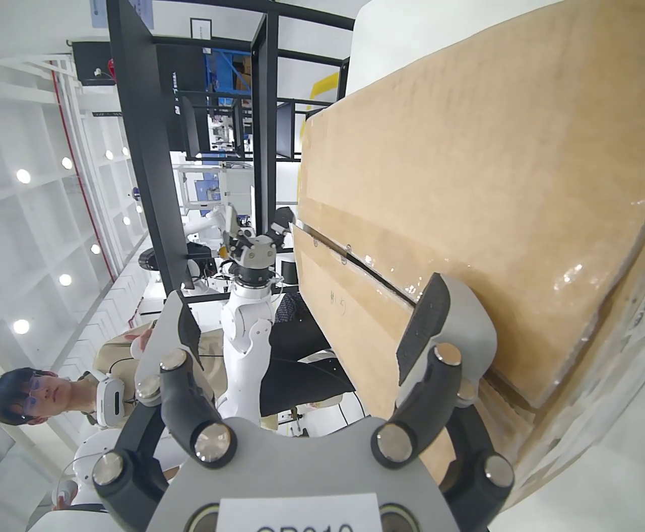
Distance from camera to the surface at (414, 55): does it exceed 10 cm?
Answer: yes
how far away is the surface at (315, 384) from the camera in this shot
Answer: around 91.8 cm
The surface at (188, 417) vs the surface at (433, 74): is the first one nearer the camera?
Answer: yes
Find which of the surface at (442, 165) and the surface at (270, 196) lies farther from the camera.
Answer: the surface at (270, 196)
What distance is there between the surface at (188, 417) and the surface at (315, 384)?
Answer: around 94.4 cm
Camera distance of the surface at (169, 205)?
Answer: around 76.5 cm
